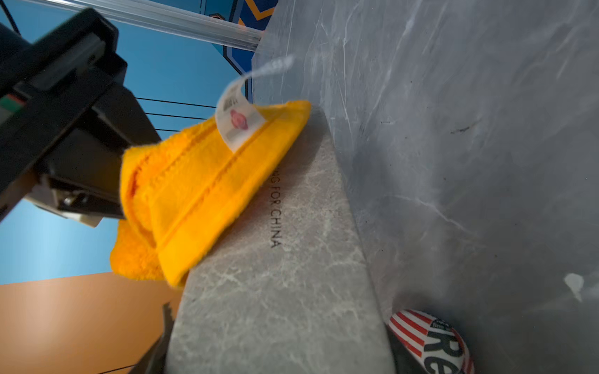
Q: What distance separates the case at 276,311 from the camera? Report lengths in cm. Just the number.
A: 7.4
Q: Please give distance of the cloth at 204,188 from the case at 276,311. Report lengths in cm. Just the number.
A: 5.0
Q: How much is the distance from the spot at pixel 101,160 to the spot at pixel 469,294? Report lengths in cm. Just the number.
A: 24.7
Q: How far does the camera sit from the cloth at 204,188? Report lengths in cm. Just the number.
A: 9.0
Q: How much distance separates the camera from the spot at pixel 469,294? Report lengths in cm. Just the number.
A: 18.9
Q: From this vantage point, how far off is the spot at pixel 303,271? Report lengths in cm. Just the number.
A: 8.4
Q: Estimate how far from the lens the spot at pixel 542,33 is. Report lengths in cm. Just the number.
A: 15.7
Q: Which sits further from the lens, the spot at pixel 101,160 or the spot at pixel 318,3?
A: spot at pixel 318,3
